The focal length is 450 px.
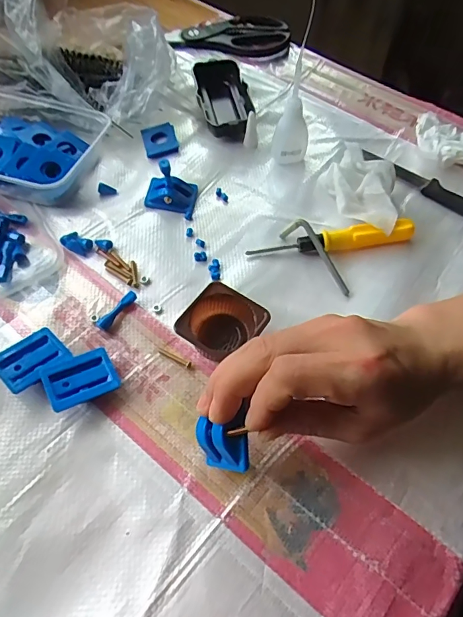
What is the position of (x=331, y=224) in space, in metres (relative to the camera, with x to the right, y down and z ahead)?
(0.092, -0.077, 0.403)

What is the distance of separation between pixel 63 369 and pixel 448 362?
0.817 feet

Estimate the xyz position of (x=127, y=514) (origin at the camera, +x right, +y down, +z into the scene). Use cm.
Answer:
(-6.3, 12.5, 27.8)

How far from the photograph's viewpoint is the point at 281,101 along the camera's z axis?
1.646 ft

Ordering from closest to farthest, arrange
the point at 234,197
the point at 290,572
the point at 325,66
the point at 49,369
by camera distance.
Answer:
the point at 290,572 < the point at 49,369 < the point at 234,197 < the point at 325,66

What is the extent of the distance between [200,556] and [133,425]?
0.092 m

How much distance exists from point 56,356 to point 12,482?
0.082 metres

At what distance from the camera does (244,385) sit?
24.0 centimetres

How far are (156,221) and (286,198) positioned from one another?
0.128 meters

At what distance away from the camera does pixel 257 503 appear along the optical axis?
279mm

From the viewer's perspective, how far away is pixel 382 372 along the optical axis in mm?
222

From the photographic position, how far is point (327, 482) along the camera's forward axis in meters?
0.284

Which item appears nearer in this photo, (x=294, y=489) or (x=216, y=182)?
(x=294, y=489)

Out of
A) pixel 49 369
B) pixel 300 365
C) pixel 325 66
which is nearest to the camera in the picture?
pixel 300 365

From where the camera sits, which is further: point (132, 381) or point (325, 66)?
point (325, 66)

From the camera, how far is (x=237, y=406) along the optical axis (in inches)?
9.72

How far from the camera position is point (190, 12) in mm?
608

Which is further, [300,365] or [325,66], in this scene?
[325,66]

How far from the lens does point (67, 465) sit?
29.3 centimetres

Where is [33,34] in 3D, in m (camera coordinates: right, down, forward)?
(-0.179, -0.248, 0.404)

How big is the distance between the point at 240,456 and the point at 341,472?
0.073 metres

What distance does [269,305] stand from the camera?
363mm

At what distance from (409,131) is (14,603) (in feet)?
1.718
